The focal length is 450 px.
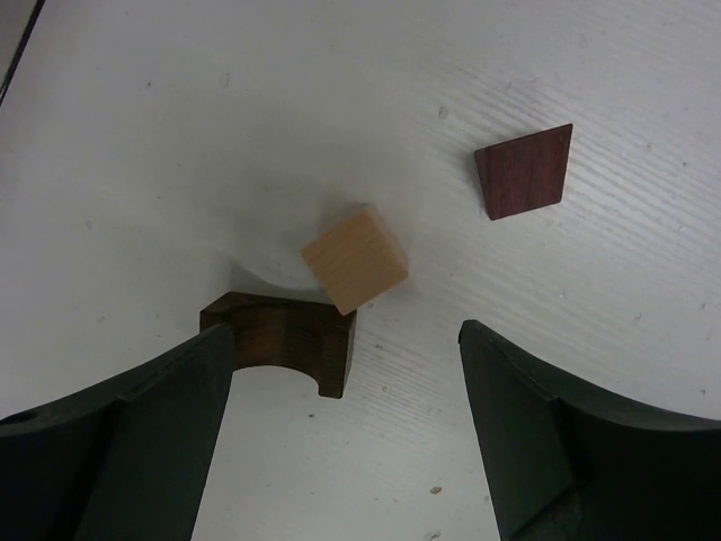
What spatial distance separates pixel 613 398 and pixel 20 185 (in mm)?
239

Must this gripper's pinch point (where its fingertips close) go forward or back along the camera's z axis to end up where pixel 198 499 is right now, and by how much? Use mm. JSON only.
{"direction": "back", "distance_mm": 33}

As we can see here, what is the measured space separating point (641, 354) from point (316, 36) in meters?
0.188

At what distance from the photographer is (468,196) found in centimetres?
18.1

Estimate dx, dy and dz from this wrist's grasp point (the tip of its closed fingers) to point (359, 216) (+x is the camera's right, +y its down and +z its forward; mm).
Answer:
(4, -39, 10)

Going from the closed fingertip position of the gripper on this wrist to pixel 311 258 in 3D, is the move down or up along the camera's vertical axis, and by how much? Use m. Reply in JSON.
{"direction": "up", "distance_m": 0.025}

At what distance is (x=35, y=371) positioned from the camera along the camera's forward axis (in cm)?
22.0

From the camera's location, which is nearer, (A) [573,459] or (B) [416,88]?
(A) [573,459]

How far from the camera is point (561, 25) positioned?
16.3 cm

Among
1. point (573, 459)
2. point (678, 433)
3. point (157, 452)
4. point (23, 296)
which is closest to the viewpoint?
point (678, 433)

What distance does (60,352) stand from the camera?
0.216m

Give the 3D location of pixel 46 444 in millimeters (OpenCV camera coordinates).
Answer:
(-45, 24, 62)

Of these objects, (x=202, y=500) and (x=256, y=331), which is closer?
(x=256, y=331)

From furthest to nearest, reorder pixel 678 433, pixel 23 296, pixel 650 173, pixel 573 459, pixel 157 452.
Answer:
1. pixel 23 296
2. pixel 650 173
3. pixel 157 452
4. pixel 573 459
5. pixel 678 433

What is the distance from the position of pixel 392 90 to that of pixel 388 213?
0.048 metres

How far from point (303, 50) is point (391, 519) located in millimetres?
219

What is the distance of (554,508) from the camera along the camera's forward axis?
7.5 centimetres

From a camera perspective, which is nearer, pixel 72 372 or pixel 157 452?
pixel 157 452

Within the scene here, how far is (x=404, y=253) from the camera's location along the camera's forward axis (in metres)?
0.189

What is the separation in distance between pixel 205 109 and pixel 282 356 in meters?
0.108

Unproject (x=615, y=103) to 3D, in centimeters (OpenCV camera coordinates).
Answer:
(9.6, -6.5, 16.8)

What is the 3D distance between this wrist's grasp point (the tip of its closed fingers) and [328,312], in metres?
0.040

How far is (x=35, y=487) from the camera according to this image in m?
0.060

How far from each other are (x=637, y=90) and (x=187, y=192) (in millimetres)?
184

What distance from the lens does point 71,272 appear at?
0.673 feet

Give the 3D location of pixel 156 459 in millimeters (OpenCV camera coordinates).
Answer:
(-44, 39, 93)

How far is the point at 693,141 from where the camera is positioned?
0.552 ft
